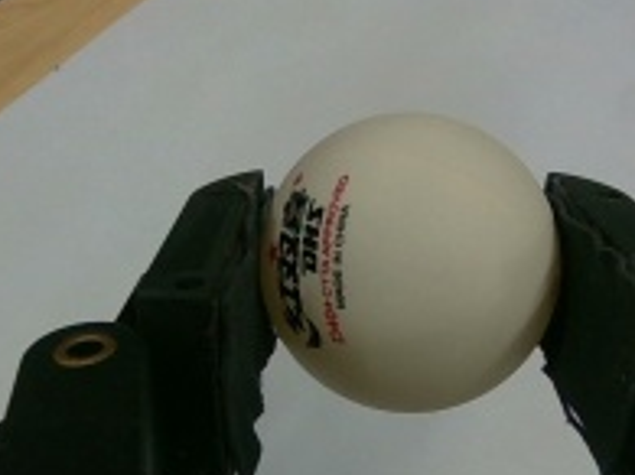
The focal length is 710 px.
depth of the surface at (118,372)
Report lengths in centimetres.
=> I'd say 7 centimetres.
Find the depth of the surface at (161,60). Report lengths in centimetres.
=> It's roughly 37 centimetres from the lens.
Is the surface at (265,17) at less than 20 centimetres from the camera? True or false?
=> False.
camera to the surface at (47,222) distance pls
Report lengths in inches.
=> Depth: 13 inches.
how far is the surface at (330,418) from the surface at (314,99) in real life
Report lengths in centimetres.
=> My estimate is 16 centimetres.
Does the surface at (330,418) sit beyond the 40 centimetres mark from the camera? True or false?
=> False.
